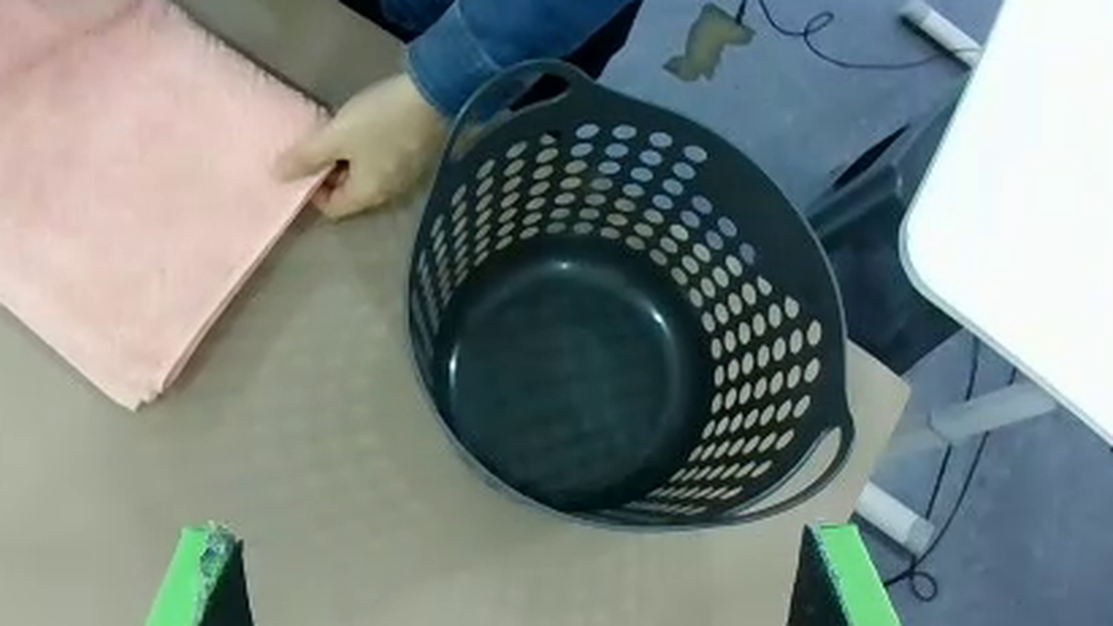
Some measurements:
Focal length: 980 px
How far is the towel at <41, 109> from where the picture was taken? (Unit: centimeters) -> about 69.2 cm
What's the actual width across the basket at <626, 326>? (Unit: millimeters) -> about 262 mm
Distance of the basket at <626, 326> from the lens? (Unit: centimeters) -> about 72.8 cm
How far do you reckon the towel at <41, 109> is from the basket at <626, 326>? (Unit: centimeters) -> about 47.7 cm
